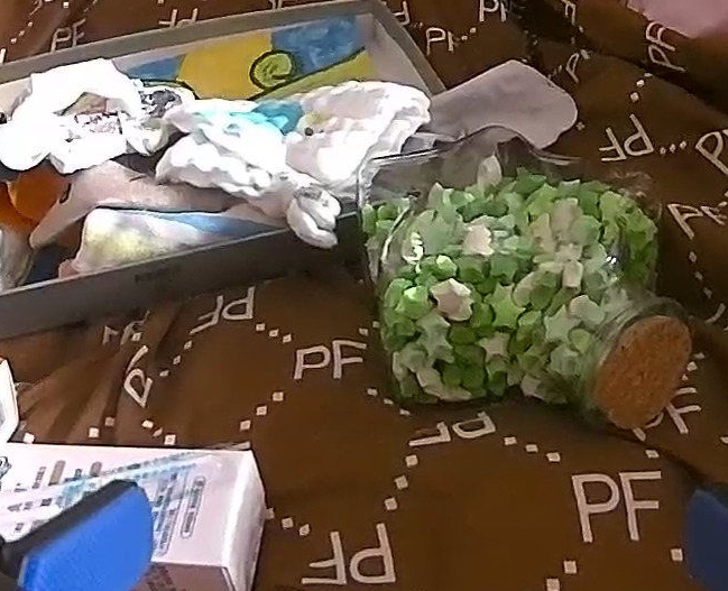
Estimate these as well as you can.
> Looking at this photo, would you say the small white carton seen at (212,529) is nearer to the camera than the grey shallow box seen at (97,295)?
Yep.
> what depth is the spot at (460,46) at
Use a full sentence.
Measured from the camera, the spot at (460,46) is 59.2 cm away.
> Which of the white fluffy cloth seen at (298,172) and the jar seen at (512,284) is at the greater distance from the camera? Use a full sentence.
Depth comparison of the white fluffy cloth seen at (298,172) and the jar seen at (512,284): the farther is the white fluffy cloth.
> When you look at this picture and think about how far things are from the camera, which would you say is nearer, the spot at (655,368) or the spot at (638,168)? Use a full sentence.
Comparing the spot at (655,368) with the spot at (638,168), the nearer to the camera is the spot at (655,368).
> Please tell me the depth of the spot at (214,138) as seen from the camera. Use a full sentence.
The camera is separated from the spot at (214,138) by 41.7 cm.
> What's the distance from my viewpoint to the spot at (641,44)? Tell me briefly.
The spot at (641,44) is at a depth of 45.3 cm.
